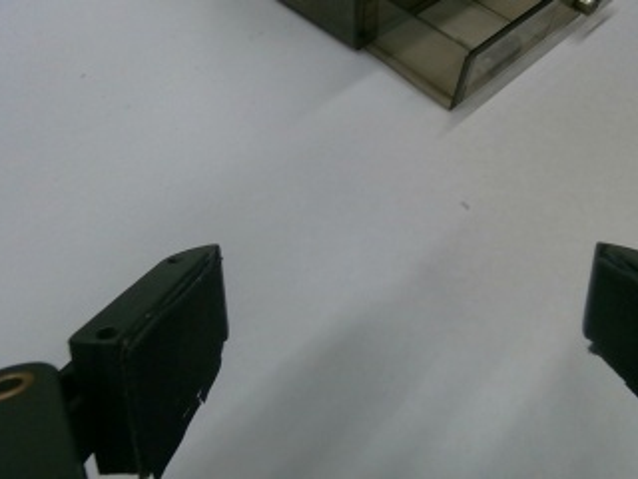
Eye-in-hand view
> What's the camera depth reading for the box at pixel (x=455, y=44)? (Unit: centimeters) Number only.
17.7
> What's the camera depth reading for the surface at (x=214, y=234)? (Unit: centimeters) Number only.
17.1
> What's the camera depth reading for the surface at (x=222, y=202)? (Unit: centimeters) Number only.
17.8
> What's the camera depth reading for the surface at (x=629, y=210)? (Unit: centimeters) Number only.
16.4
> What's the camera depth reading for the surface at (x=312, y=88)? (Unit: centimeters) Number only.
21.1
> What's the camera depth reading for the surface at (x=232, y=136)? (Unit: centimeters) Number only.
19.7
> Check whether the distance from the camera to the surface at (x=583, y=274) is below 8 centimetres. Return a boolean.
False
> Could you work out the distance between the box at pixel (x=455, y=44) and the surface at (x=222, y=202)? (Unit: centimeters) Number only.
11.7
